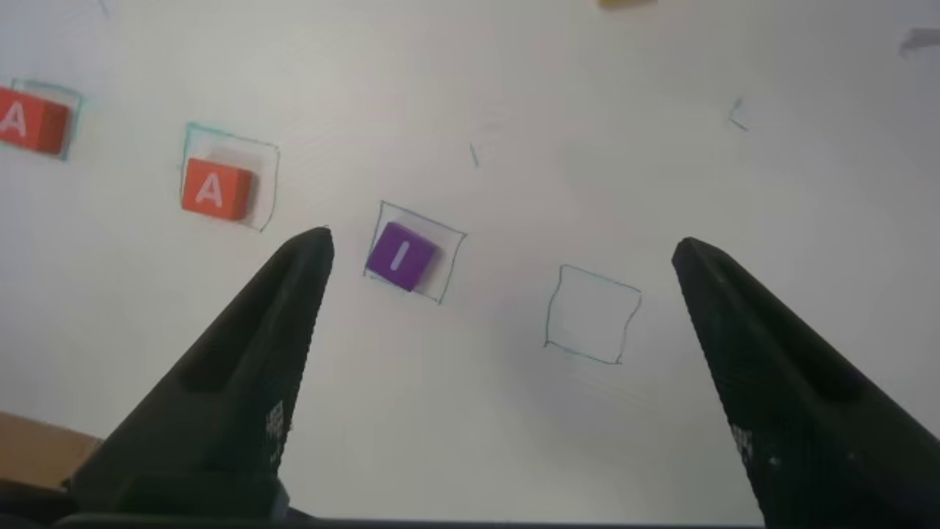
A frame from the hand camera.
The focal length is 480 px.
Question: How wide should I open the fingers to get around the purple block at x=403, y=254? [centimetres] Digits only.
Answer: 3

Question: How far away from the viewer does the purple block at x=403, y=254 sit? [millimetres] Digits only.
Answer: 266

